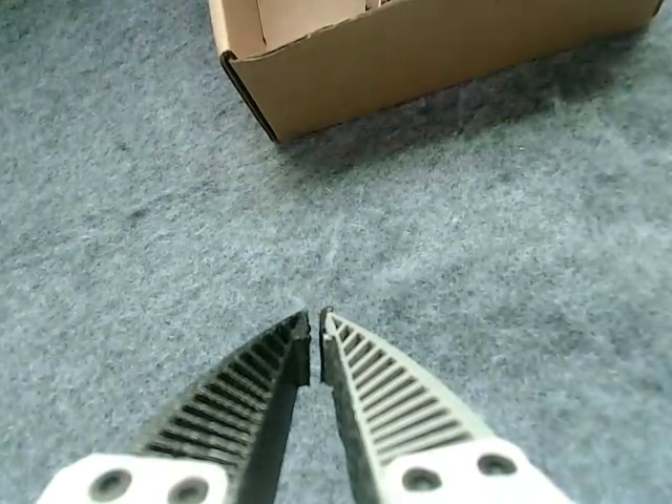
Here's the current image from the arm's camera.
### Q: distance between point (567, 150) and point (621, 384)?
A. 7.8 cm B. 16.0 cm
A

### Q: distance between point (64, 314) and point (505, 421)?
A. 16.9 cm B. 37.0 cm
A

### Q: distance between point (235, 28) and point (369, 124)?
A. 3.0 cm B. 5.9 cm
B

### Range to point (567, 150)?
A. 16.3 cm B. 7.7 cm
A

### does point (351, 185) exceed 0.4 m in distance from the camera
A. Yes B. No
B

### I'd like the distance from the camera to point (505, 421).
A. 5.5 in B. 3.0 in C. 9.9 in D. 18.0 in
A

